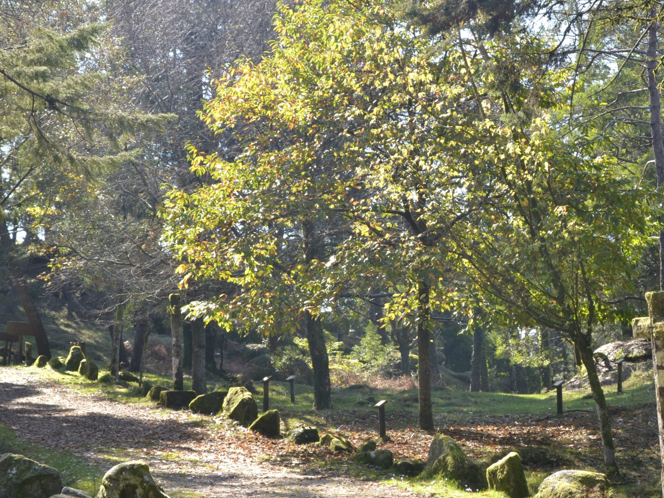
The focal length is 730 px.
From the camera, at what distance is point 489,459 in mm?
13719

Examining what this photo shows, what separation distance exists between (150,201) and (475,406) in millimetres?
12687

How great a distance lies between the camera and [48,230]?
26.0 metres

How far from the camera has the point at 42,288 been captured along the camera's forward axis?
43968 mm

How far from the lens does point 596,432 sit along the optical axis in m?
16.0

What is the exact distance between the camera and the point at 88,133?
44.1 feet

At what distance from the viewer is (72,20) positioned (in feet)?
68.7

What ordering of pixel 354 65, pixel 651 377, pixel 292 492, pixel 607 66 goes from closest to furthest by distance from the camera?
1. pixel 292 492
2. pixel 354 65
3. pixel 651 377
4. pixel 607 66

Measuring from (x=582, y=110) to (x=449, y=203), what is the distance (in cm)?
987

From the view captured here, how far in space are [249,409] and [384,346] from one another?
69.6ft

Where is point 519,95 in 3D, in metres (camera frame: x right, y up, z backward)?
(3.24, 2.64, -12.50)

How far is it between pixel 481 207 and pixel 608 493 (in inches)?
243

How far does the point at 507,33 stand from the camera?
1263cm

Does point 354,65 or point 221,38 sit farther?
point 221,38

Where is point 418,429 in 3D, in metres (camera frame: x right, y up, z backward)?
(2.20, -4.60, -18.38)

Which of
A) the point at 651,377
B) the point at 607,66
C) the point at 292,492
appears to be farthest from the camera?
the point at 607,66

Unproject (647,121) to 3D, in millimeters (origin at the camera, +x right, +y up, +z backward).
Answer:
(10176, 4112, -23120)

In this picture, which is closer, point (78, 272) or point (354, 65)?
point (354, 65)

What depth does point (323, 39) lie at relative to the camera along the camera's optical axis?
714 inches

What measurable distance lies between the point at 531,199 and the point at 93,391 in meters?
17.8

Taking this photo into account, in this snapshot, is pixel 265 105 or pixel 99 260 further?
pixel 99 260

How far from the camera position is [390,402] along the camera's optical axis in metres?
25.0

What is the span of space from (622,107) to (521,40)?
29.1 ft
